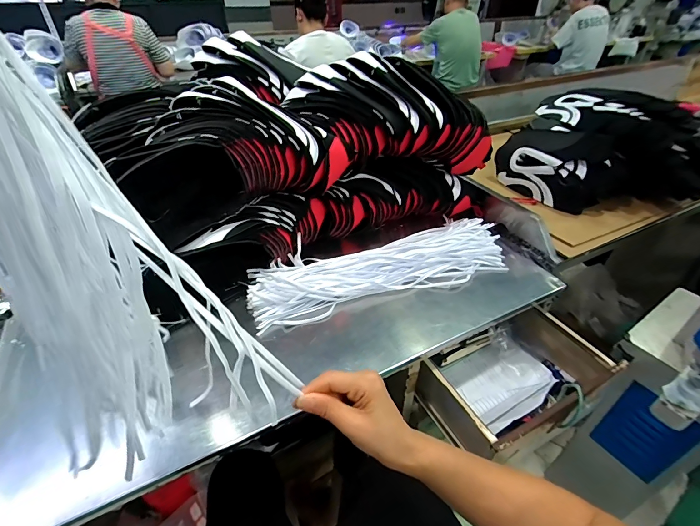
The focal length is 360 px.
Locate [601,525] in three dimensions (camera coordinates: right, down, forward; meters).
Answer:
(0.236, 0.246, 0.335)

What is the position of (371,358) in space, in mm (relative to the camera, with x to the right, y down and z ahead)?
(35, 157, 587)

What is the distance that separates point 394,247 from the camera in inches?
30.14

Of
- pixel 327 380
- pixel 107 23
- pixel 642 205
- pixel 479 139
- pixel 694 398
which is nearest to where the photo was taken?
pixel 327 380

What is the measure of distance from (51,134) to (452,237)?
2.299 ft

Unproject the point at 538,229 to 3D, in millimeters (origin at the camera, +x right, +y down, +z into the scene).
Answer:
(409, -73, 773)

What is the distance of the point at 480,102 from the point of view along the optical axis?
138.2cm

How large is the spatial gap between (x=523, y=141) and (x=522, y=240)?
1.054 feet

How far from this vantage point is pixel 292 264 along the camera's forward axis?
742 mm

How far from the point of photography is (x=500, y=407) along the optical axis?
2.161 ft

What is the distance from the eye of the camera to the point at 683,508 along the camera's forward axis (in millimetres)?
1144

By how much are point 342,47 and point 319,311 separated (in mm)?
1861

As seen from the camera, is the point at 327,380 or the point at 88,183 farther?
the point at 327,380

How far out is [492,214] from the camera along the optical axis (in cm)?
89.3

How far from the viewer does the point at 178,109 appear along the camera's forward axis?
598 millimetres

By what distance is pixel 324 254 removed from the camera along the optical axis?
2.715 feet

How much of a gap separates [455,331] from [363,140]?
42.1 cm

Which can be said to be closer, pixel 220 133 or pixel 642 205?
pixel 220 133

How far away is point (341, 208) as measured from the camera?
2.560 feet

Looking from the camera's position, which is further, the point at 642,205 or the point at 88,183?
the point at 642,205

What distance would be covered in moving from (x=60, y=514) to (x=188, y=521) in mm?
537

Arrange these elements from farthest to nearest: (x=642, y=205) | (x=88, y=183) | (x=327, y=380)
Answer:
(x=642, y=205) > (x=327, y=380) > (x=88, y=183)

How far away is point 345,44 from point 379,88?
160.5 cm
